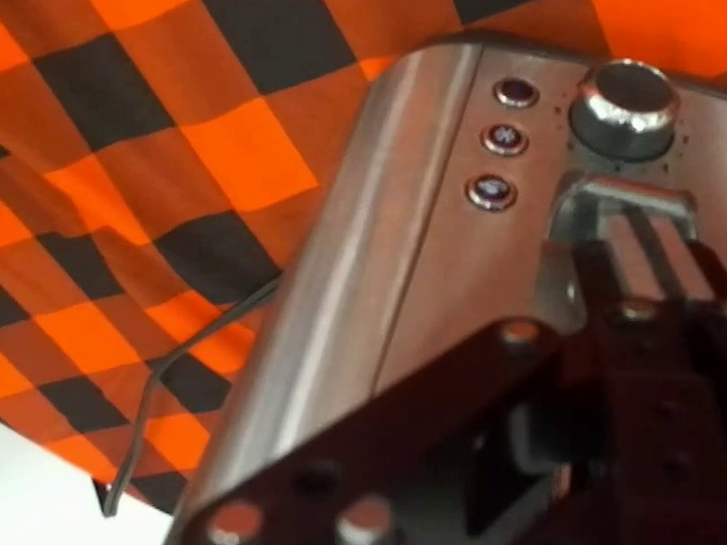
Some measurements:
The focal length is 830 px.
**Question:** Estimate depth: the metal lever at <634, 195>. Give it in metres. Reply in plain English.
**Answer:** Along the camera's viewing axis, the metal lever at <634, 195> is 0.185 m out.

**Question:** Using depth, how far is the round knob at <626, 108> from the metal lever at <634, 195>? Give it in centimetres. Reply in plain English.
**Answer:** Straight-line distance, the round knob at <626, 108> to the metal lever at <634, 195>: 3.1 cm.

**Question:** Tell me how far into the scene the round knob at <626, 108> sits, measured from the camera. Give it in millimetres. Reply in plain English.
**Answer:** The distance between the lens and the round knob at <626, 108> is 207 mm.

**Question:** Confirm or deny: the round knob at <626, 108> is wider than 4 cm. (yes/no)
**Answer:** no

